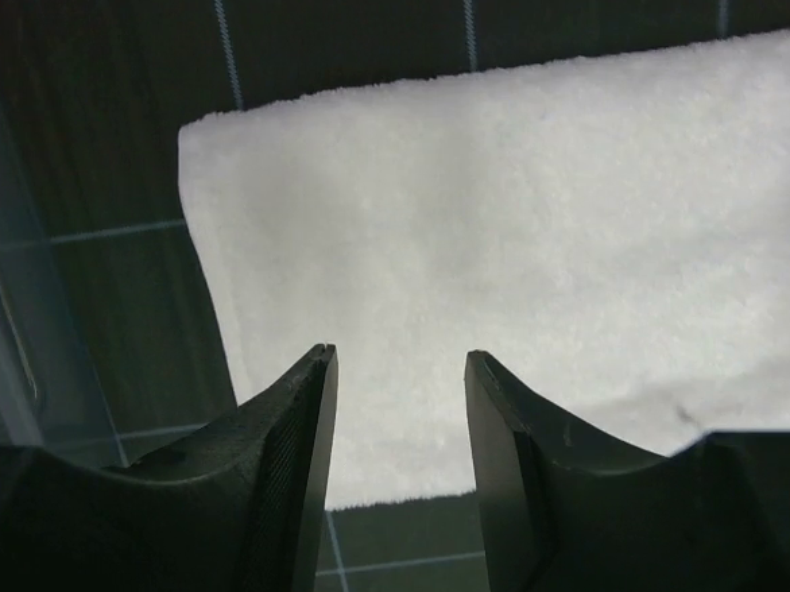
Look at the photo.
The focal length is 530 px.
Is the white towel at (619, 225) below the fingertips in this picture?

No.

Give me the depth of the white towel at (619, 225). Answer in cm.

From the viewpoint of this photo, the white towel at (619, 225) is 22.6 centimetres away.

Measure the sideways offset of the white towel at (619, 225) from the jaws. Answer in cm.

Measured left/right from the fingertips, the white towel at (619, 225) sits 9.3 centimetres to the right.

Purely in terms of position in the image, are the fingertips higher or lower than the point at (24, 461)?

In the image, the fingertips appear higher than the point at (24, 461).

